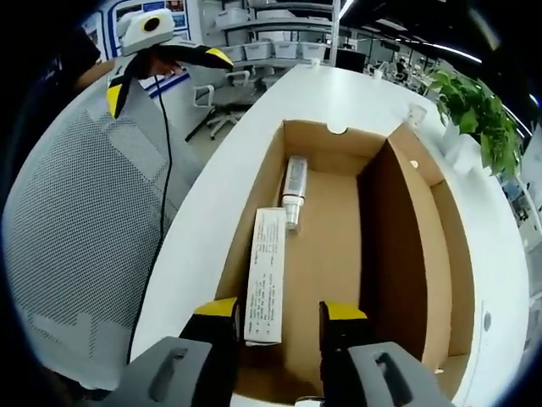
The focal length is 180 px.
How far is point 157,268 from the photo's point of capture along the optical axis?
0.196 metres

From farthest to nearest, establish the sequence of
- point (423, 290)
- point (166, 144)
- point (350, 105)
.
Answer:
1. point (350, 105)
2. point (166, 144)
3. point (423, 290)

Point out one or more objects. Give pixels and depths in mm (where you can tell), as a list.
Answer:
- long white carton [268,275]: 123 mm
- white tube [294,191]: 224 mm
- grey mesh chair [85,229]
- potted plant [478,114]
- brown shoe box [330,229]: 226 mm

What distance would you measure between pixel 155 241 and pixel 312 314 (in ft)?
0.794

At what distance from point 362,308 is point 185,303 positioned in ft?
0.673

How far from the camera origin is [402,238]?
5.77 inches

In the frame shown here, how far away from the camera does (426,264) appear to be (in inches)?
4.24

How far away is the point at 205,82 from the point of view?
4.407ft

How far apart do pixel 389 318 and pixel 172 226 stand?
0.295 meters

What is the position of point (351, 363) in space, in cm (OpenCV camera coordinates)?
(2.7, 5.4, 4.6)

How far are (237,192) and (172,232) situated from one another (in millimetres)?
116

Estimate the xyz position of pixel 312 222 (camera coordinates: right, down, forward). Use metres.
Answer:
(0.042, 0.005, 0.232)

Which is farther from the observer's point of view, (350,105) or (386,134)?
(350,105)

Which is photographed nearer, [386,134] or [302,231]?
[302,231]

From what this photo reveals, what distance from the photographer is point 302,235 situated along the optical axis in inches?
8.74

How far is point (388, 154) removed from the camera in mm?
198

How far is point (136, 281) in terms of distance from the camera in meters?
0.182

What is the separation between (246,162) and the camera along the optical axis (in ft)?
0.989
